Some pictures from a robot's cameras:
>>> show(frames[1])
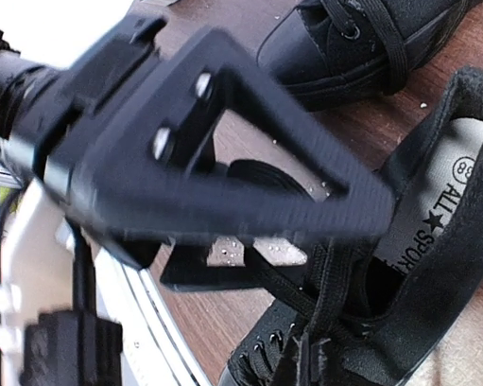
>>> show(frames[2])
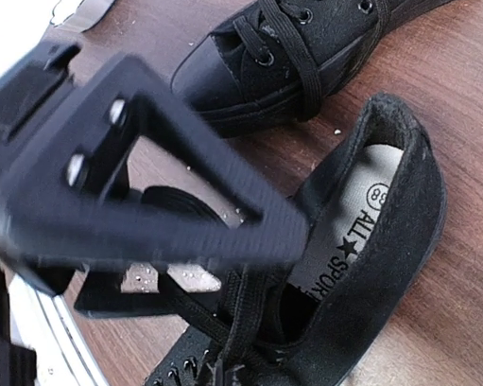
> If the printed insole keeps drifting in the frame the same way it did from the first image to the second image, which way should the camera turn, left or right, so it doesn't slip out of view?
Left.
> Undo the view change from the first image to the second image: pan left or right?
Left.
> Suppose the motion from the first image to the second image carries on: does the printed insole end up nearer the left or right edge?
Left.
